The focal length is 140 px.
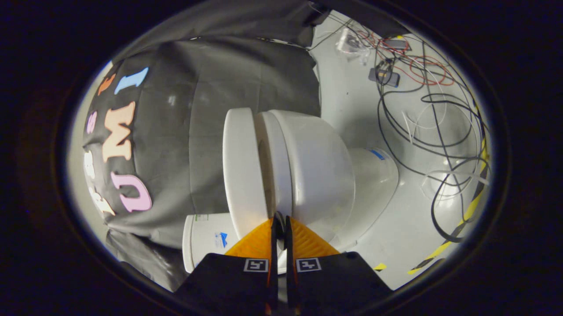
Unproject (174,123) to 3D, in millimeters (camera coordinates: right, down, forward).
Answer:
(-531, -221, 518)

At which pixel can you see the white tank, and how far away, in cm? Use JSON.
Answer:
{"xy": [204, 239], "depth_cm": 36.2}

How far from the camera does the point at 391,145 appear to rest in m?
0.296

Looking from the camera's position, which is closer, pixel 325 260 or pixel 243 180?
pixel 325 260

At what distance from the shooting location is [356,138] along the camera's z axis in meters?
0.435

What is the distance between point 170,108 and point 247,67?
45.3cm

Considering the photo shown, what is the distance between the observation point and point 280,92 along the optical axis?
63.7 cm

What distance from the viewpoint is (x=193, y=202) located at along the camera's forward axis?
0.621 meters

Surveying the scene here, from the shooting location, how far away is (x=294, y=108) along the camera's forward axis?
26.64 inches

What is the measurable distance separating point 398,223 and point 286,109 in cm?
70.2

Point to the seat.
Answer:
[275,166]

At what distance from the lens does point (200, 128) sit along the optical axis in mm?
574

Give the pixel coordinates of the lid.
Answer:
(242,166)

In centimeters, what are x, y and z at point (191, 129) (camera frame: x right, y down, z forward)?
(-44.1, -18.5, 55.8)

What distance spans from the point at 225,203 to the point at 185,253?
1.318 ft

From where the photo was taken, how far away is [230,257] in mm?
65

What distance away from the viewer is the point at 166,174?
548mm

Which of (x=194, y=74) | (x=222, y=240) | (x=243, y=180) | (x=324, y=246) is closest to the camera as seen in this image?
(x=324, y=246)

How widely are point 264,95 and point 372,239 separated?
808mm

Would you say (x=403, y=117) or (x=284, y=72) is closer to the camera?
(x=403, y=117)
